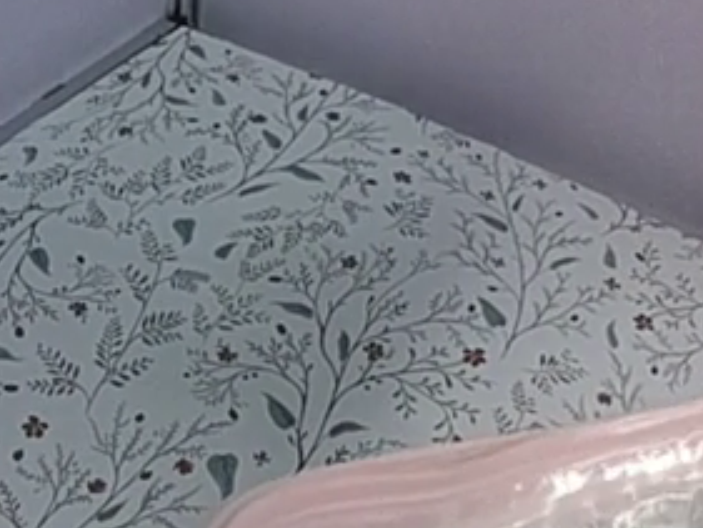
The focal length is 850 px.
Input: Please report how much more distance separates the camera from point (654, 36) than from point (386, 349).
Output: 13.1 centimeters.
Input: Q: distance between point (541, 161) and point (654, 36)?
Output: 18.7 centimeters.
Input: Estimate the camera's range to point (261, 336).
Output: 60.6 centimeters.
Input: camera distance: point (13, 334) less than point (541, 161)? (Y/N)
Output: Y.
